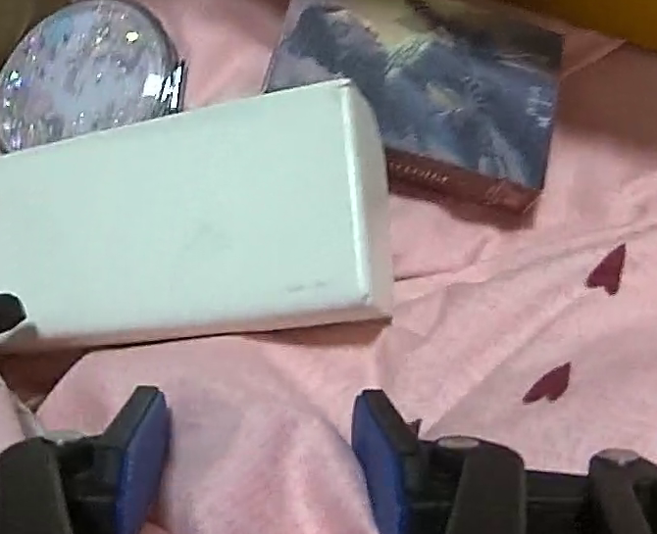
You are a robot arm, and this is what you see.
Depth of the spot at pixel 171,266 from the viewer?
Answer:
Its depth is about 18.1 cm.
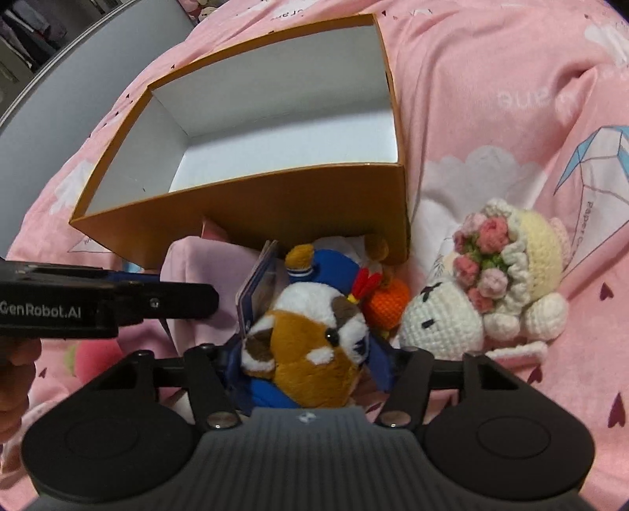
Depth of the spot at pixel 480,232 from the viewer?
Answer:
Its depth is about 12.9 cm.
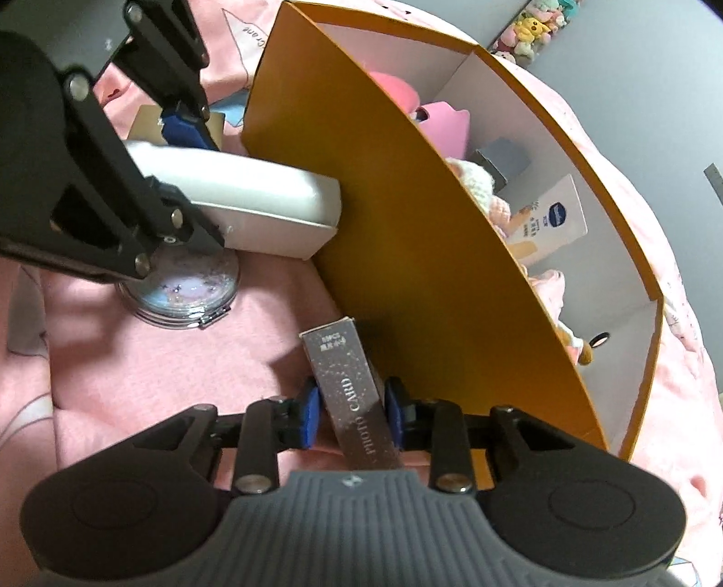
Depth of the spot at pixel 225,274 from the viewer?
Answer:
Its depth is about 18.0 cm.
